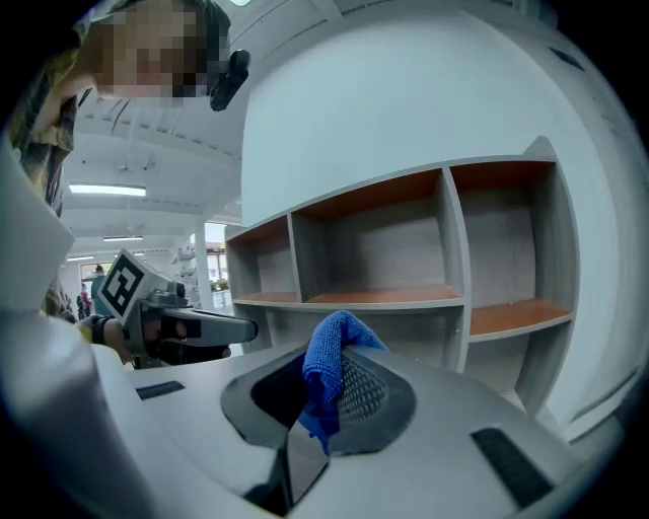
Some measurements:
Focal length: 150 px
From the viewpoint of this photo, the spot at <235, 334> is 14.9 cm away.
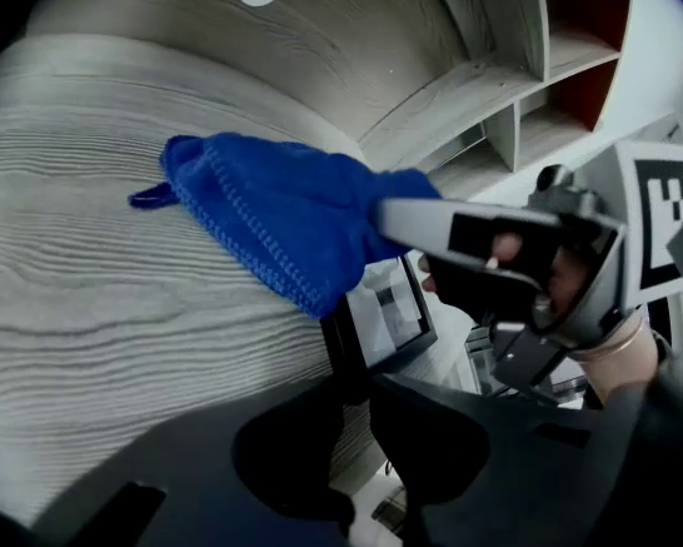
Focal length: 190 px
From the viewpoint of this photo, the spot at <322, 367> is 10.2 cm away.
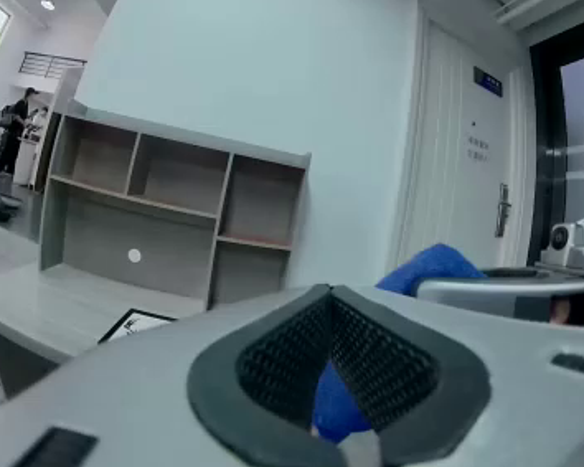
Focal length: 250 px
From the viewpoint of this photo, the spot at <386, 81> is 93.7 cm away.
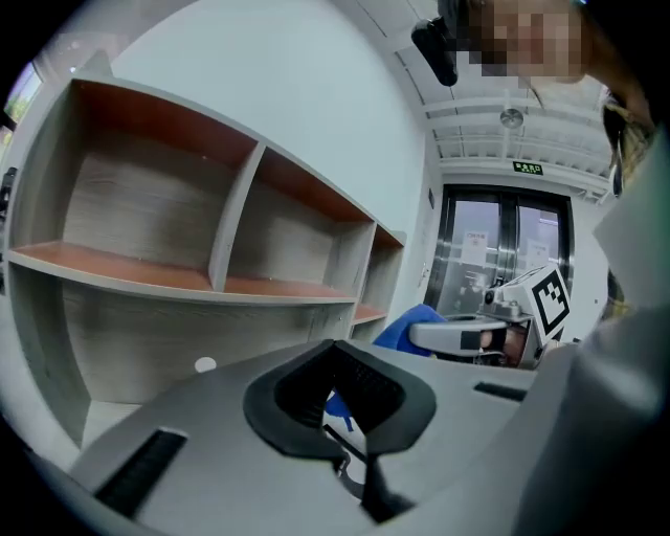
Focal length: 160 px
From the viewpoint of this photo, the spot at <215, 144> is 16.9 cm away.
